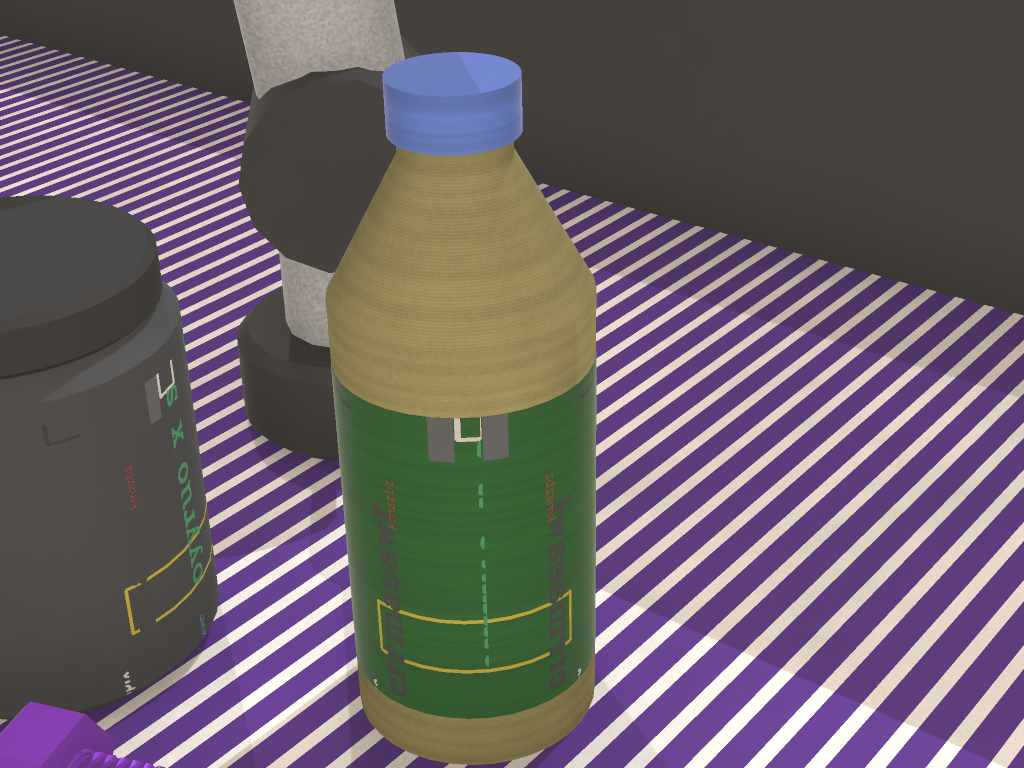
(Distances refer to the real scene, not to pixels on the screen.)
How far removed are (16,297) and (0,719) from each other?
118 millimetres

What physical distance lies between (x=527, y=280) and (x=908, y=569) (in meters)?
0.182

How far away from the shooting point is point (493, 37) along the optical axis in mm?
724

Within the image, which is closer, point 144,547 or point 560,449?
point 560,449

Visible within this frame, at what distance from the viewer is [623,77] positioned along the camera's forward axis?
0.687 meters

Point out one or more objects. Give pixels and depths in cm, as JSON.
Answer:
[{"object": "bottle", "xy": [466, 429], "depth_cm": 35.2}]

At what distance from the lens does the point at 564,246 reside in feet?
1.178

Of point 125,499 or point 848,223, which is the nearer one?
point 125,499

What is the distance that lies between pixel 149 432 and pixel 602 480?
0.552 feet

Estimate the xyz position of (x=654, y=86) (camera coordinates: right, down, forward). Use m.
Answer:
(0.060, -0.126, 0.679)

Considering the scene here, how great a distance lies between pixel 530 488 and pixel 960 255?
1.034 ft

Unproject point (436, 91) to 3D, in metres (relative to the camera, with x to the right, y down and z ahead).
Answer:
(-0.016, -0.061, 0.335)

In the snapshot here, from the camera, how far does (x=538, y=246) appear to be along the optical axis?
350 mm

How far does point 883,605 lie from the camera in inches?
17.83

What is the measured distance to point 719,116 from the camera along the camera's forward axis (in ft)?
2.180

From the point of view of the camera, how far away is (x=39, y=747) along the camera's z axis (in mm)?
363

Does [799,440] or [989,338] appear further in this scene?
[989,338]

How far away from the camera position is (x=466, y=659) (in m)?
0.383
